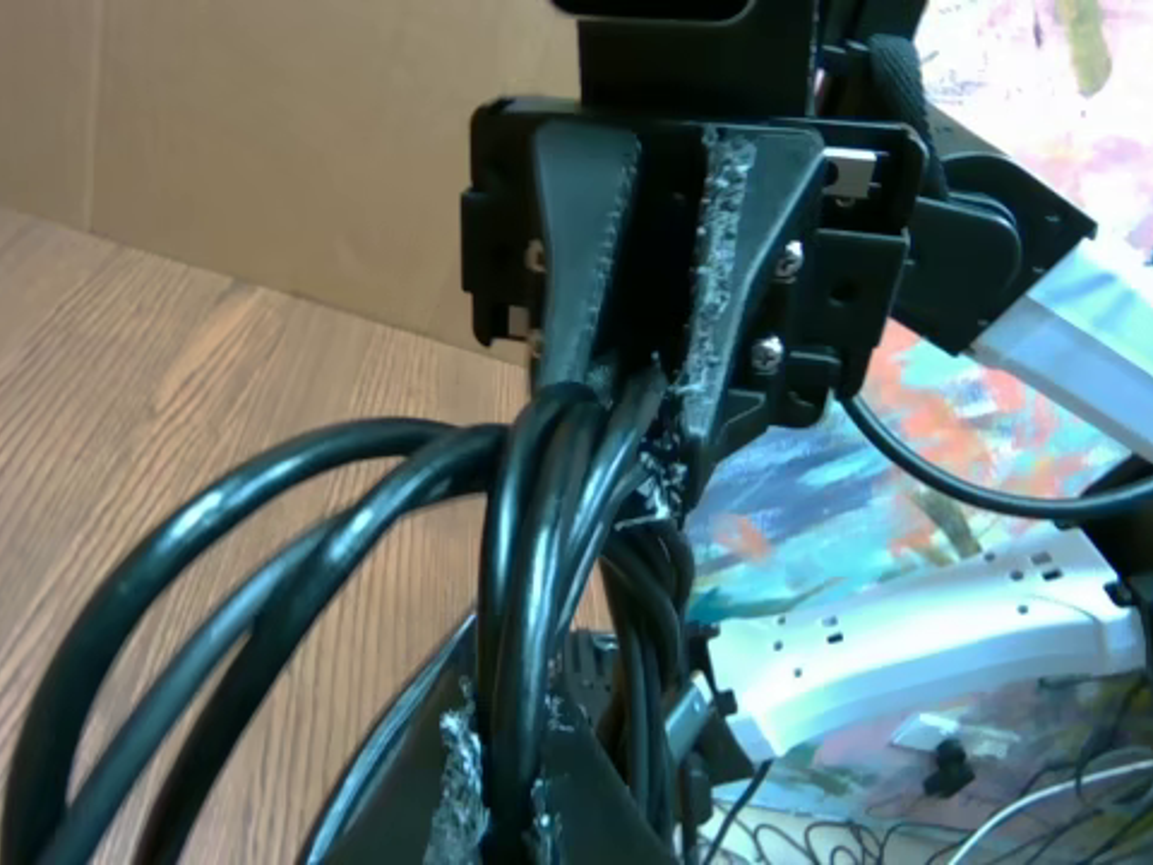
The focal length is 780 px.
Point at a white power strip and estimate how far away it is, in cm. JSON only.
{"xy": [950, 649], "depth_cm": 38.4}
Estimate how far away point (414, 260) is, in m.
0.872
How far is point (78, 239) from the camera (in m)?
0.831
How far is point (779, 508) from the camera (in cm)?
113.0
